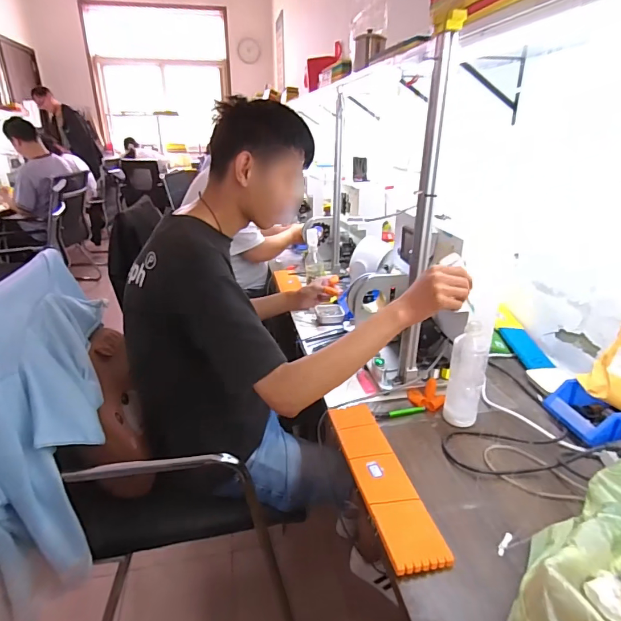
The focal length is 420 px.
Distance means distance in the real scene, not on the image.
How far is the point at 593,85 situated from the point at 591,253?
35.9cm

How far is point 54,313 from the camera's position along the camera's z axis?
2.942ft

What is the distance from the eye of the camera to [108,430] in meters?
0.874

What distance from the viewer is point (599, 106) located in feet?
2.916

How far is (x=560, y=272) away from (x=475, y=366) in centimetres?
42.8

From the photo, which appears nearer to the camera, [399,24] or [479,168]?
[479,168]

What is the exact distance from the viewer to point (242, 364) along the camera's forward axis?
77.1cm

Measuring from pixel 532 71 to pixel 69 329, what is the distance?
1257 mm

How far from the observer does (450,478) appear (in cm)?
68.6

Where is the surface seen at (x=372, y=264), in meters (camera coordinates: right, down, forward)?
(0.195, -0.143, 1.299)

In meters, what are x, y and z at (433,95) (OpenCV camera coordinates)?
(0.204, -0.356, 0.690)

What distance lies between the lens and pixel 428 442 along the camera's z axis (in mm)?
772

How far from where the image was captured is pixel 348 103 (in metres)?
2.041

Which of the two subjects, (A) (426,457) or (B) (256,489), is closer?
(A) (426,457)

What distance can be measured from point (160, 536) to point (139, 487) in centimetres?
10.9

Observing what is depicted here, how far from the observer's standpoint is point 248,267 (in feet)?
5.425

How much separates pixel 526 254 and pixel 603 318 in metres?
0.281

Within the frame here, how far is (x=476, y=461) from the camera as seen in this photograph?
28.36 inches

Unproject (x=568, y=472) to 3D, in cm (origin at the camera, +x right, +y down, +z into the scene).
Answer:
(42.4, 26.5, 68.3)

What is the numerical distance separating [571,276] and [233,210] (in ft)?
2.568

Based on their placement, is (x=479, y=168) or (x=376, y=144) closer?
(x=479, y=168)

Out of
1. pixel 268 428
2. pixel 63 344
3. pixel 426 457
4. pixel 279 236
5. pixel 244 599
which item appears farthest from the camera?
pixel 279 236

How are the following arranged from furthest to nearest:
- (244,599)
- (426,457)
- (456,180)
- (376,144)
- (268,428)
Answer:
(376,144)
(456,180)
(244,599)
(268,428)
(426,457)
